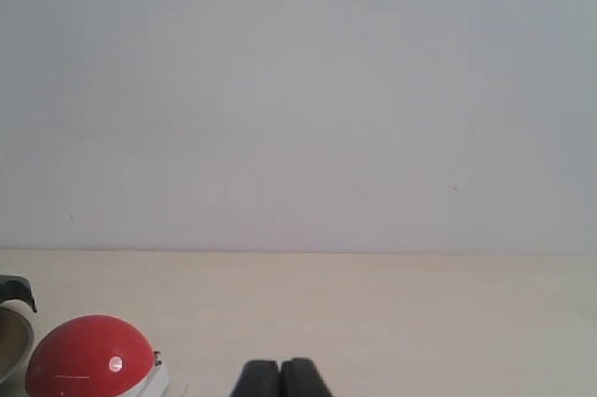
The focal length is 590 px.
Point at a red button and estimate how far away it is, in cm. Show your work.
Pixel: (92, 358)
Edge pixels: (30, 361), (153, 361)
Span in the image = 153 − 30 = 123 px
True span ≈ 8.6 cm
Depth = focal length × true span / span in the image = 590 × 8.6 / 123 = 41.3 cm
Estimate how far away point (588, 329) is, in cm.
51.9
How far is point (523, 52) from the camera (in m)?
0.567
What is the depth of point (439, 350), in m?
0.500
